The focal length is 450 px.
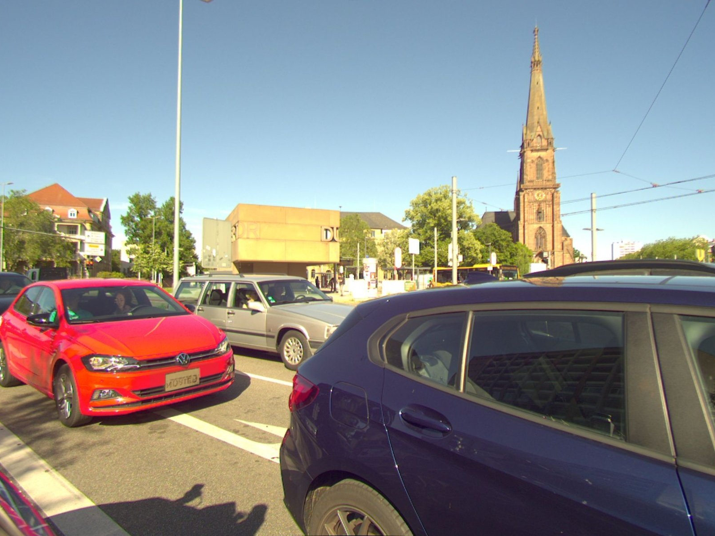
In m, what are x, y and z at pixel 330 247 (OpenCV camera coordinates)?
(-2.44, -1.82, 40.55)

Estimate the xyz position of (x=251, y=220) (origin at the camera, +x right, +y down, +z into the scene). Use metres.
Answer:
(-8.98, -3.96, 37.94)

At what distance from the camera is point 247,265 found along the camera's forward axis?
135ft

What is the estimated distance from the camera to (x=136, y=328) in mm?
4747

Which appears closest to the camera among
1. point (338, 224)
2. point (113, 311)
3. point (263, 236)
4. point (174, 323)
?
point (174, 323)

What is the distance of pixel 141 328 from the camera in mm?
4706

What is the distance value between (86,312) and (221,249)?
940 centimetres

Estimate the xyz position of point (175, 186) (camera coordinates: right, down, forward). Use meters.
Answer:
(-6.67, -2.90, 16.33)

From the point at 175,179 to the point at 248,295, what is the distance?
10067 millimetres

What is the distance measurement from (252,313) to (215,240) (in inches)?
315

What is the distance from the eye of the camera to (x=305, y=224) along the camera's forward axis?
39.8 metres

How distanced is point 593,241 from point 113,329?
1238 inches

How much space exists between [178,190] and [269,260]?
2214cm

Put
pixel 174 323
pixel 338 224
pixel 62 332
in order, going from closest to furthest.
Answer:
1. pixel 62 332
2. pixel 174 323
3. pixel 338 224

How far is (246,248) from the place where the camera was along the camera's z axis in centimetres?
3765

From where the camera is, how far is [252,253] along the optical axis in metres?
37.8

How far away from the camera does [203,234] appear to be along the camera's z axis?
1458 centimetres

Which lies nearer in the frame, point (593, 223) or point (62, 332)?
point (62, 332)

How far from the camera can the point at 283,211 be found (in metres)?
39.0

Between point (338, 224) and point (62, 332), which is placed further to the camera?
point (338, 224)

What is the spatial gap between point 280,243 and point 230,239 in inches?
925

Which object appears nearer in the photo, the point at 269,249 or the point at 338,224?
the point at 269,249

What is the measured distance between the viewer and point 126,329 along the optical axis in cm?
463
